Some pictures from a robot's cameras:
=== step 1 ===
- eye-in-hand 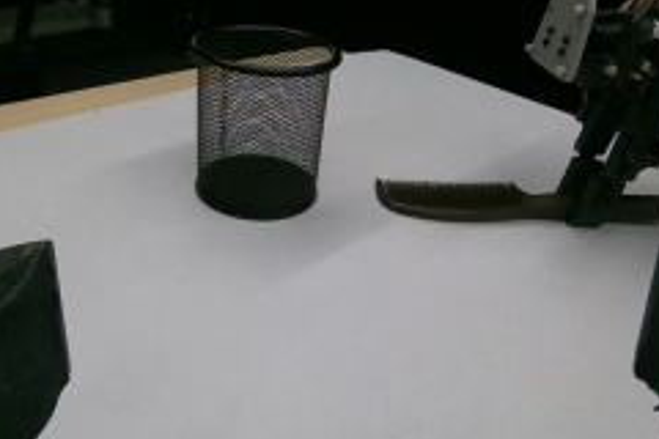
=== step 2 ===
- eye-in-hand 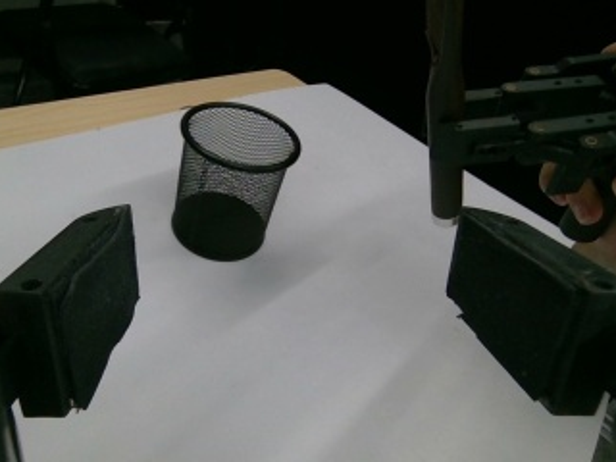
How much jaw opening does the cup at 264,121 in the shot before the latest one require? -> Close to 2.9 in.
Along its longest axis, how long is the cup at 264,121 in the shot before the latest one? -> around 5.0 in
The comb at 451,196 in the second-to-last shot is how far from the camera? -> It's about 16.1 in away.
